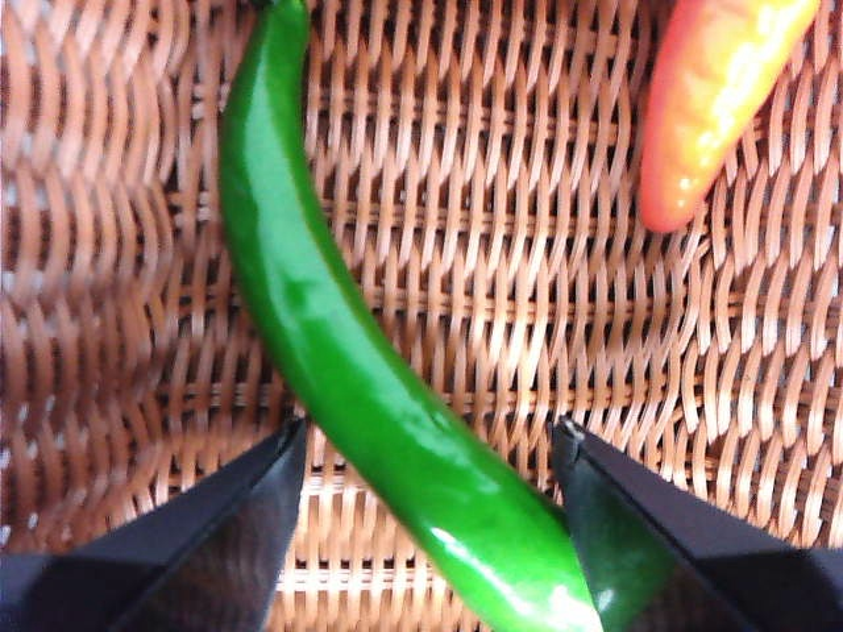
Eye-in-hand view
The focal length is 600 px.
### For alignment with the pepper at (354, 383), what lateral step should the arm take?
Roughly 1.5 centimetres left for the pepper at (354, 383).

